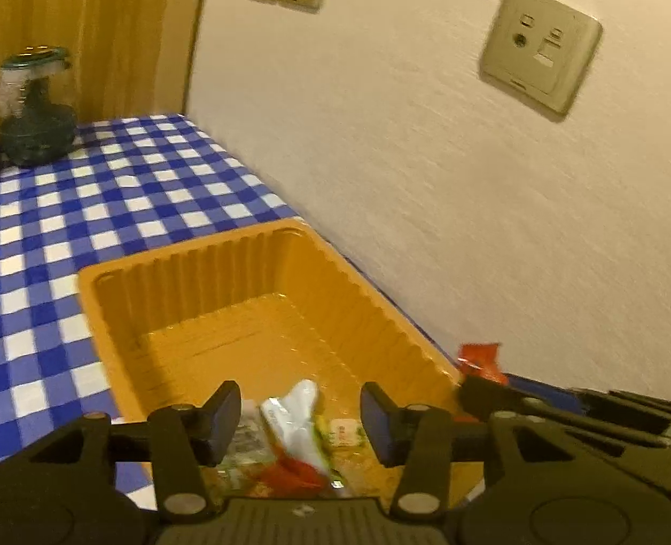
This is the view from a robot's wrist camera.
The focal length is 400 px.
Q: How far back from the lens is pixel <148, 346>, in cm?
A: ~29.9 cm
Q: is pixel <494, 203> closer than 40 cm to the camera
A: Yes
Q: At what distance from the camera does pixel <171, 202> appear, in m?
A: ~0.461 m
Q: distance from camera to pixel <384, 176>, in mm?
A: ~401 mm
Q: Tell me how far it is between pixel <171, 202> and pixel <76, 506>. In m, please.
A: ~0.462 m
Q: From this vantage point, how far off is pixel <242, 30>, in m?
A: ~0.504 m
